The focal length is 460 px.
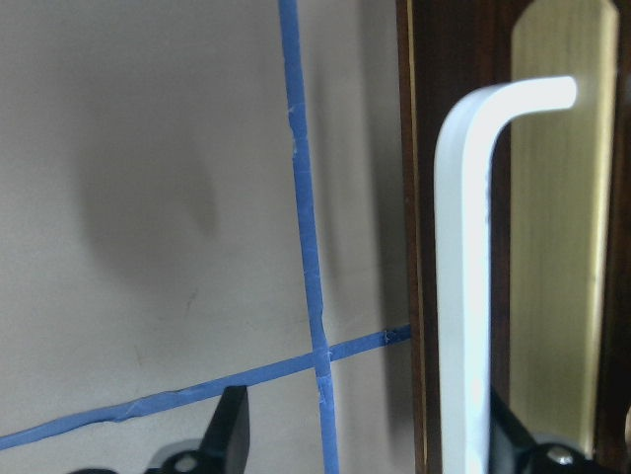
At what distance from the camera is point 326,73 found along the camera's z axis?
9.86 inches

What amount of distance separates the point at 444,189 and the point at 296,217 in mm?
113

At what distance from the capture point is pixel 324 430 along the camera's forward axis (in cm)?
29.2

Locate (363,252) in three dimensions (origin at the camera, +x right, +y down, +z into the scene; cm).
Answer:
(2.8, 0.8, 27.9)

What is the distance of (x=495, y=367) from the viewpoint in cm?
21.6

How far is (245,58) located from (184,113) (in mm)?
42

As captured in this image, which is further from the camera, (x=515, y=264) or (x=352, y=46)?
(x=352, y=46)

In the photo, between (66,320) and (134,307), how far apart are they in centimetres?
3.2

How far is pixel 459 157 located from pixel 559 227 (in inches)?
2.39

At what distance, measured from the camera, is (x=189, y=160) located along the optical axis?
23.2 centimetres

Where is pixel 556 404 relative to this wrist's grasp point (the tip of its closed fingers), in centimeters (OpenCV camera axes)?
(8.7, 1.2, 3.1)

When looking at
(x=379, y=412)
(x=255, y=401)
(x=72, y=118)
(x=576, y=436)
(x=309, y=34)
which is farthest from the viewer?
(x=379, y=412)

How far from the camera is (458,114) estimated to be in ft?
0.502

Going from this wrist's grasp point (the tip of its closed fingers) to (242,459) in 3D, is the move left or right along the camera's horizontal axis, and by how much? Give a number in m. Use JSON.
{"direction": "left", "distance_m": 0.037}

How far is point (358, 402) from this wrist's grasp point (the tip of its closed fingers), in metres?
0.147

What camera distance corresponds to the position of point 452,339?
164 mm

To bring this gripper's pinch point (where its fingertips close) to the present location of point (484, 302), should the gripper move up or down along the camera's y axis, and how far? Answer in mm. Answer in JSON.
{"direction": "up", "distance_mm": 35}

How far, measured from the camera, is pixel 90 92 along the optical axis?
0.211 metres

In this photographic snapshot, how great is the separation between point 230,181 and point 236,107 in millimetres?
38

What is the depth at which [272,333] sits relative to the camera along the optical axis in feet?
0.874

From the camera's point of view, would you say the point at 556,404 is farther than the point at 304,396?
No

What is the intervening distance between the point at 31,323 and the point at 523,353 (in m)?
0.228

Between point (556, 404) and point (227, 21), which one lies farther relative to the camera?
point (227, 21)

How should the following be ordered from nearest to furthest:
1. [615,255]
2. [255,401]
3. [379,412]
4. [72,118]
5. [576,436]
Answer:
[615,255] → [576,436] → [72,118] → [255,401] → [379,412]

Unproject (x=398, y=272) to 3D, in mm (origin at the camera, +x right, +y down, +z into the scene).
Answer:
(51, 21, 291)

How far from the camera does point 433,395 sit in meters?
0.239

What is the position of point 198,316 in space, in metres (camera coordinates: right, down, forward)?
(-0.065, 0.042, 0.249)
